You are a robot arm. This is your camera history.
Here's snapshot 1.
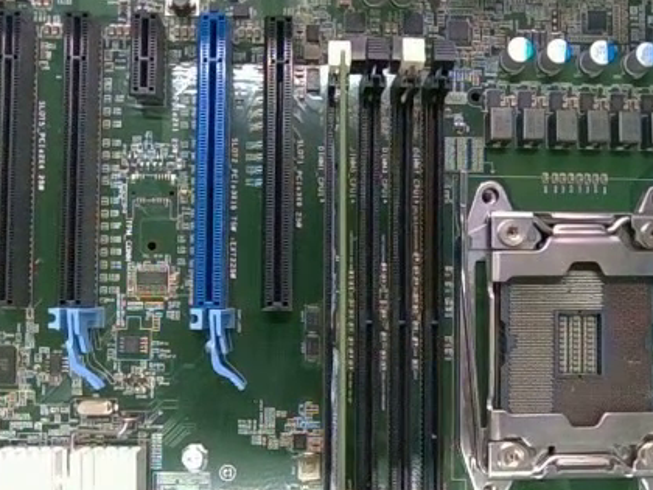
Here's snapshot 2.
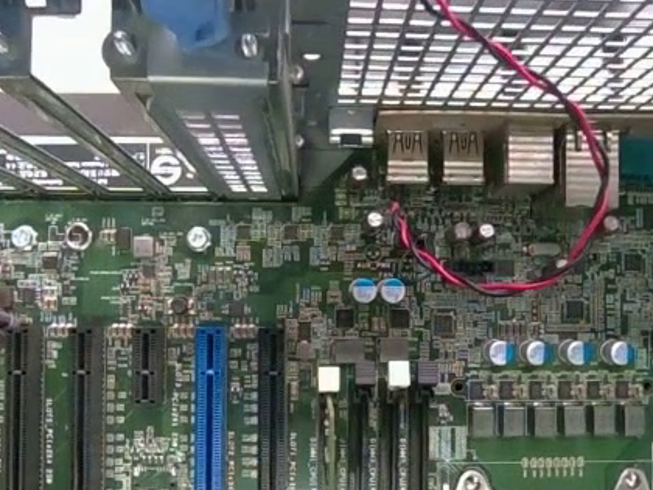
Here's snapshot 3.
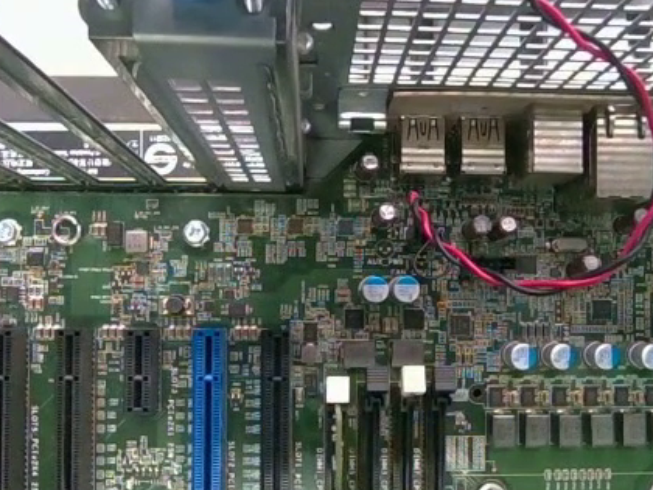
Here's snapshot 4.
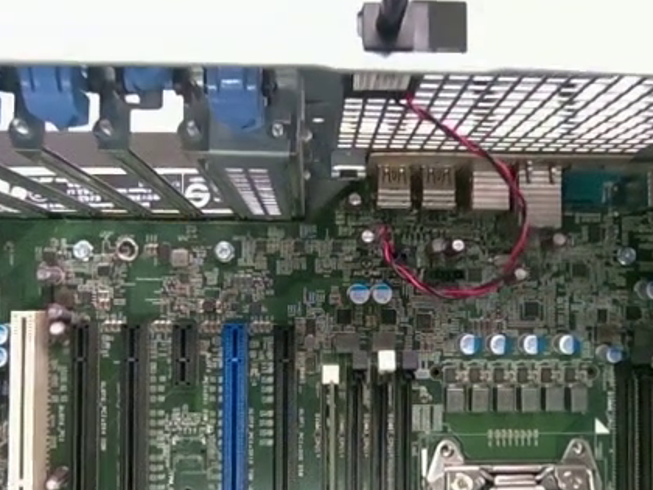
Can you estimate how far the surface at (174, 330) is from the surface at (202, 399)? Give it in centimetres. ~3.2 cm.
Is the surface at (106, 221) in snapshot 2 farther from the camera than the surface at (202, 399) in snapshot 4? Nope.
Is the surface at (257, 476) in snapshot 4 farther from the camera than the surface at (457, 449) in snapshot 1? Yep.
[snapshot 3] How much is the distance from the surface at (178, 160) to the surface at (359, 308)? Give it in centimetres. ~7.2 cm.
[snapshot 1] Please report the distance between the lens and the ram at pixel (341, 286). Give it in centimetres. ~18.9 cm.
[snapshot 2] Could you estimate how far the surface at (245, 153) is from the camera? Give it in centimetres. ~15.0 cm.
